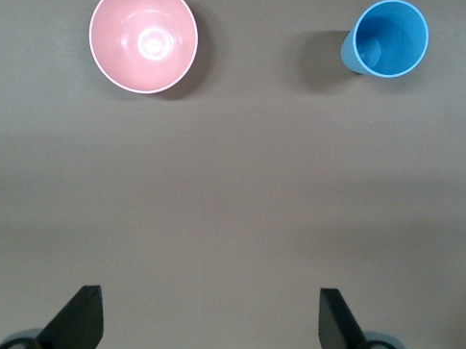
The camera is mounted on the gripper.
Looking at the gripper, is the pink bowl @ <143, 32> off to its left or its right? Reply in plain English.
left
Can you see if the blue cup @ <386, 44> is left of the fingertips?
Nope.
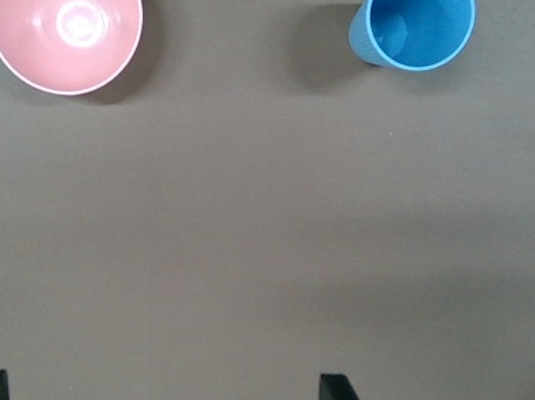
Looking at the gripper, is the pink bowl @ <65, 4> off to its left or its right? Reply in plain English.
left
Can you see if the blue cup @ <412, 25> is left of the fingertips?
Nope.
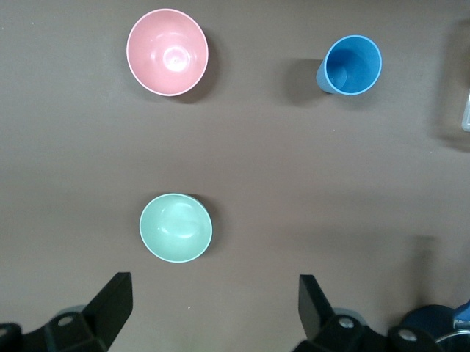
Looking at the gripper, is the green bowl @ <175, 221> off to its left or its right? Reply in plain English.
left
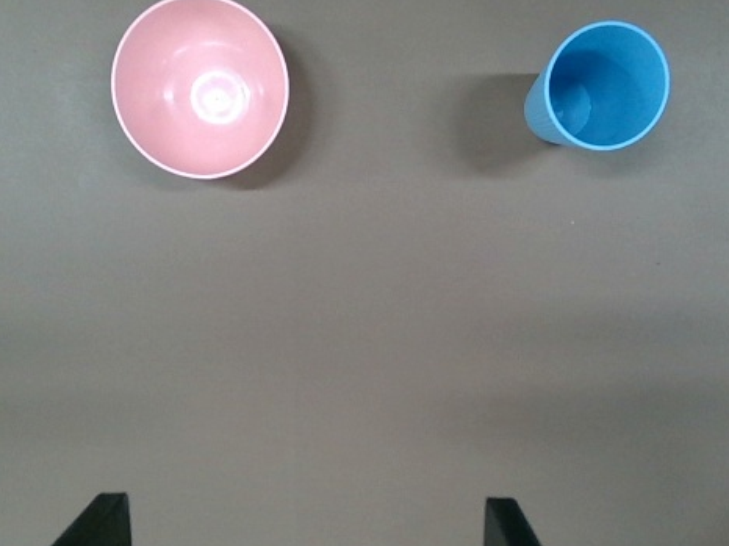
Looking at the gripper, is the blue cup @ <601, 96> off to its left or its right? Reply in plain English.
right
